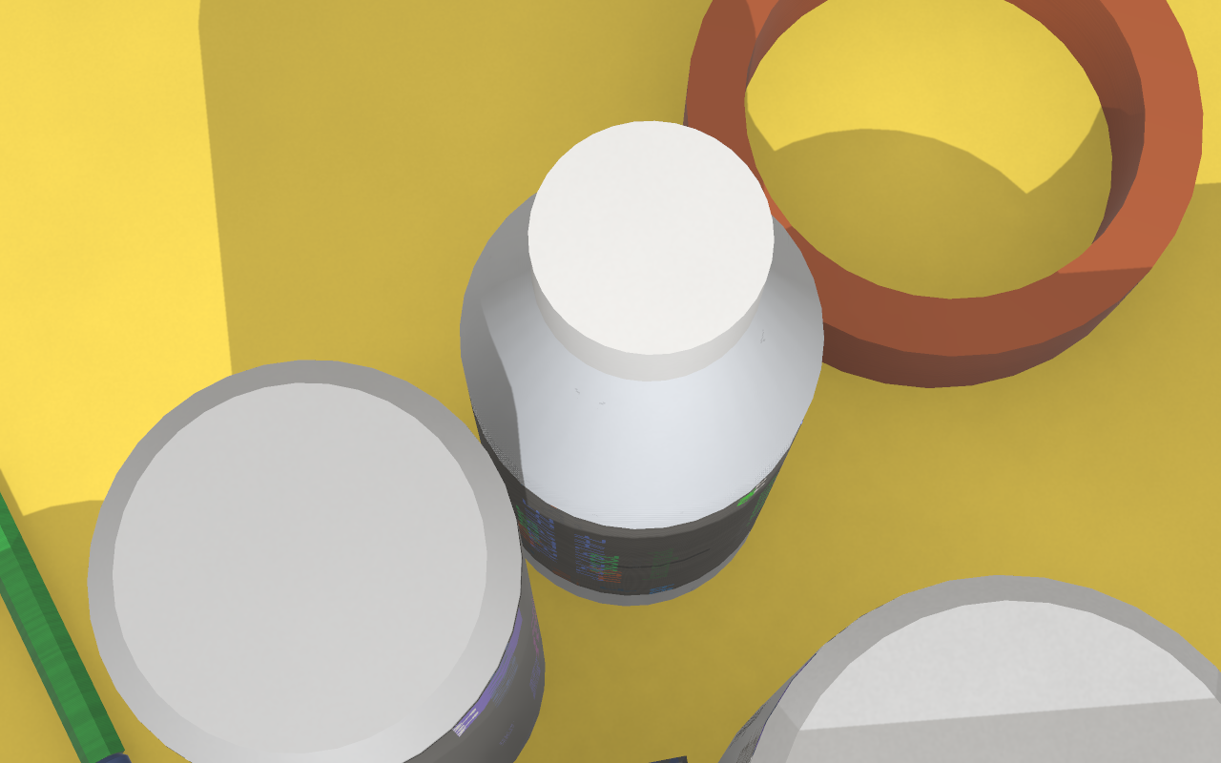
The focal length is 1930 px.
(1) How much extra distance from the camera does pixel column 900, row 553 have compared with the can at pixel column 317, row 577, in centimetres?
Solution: 13.7
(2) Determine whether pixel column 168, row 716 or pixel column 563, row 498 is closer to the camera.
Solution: pixel column 168, row 716
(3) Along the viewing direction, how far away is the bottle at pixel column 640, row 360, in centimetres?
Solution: 23.5
